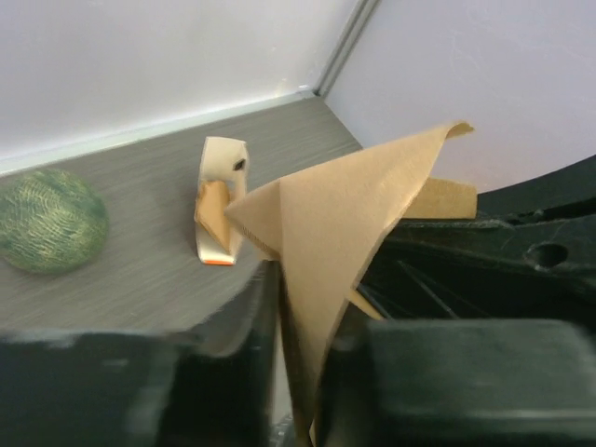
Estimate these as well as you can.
What's the horizontal offset of the green textured ball from the tool tip in this view? Roughly is fine.
left by 26cm
How far forward along the tool axis does the paper at (x=224, y=160) sit relative to the gripper's fingertips? Roughly is fine.
32cm
gripper to the paper at (x=224, y=160): go left or go right?
left
What's the along-axis gap between the gripper tips and the green textured ball? Roughly is fine.
17cm
